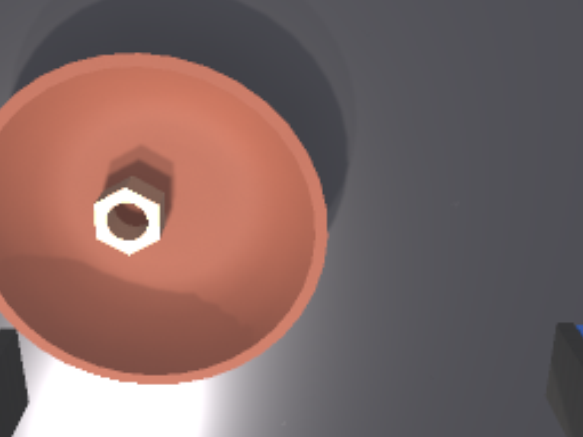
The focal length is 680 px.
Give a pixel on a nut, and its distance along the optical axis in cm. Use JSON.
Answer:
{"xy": [122, 229], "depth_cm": 17.8}

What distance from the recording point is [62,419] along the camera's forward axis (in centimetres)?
21.3

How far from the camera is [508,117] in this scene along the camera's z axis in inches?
6.84

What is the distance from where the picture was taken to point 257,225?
0.181 metres

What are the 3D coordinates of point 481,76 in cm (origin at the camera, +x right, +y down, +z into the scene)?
(4.8, -3.6, 16.9)

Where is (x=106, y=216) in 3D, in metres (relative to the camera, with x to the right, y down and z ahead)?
(-0.046, -0.001, 0.171)

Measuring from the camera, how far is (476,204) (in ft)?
0.604

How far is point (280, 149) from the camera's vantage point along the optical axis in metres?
0.161

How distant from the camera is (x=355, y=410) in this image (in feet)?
0.697

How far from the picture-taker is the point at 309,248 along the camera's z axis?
6.60 inches

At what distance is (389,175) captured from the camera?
18.0cm

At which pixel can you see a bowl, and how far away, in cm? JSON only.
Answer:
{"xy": [213, 232], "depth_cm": 18.3}
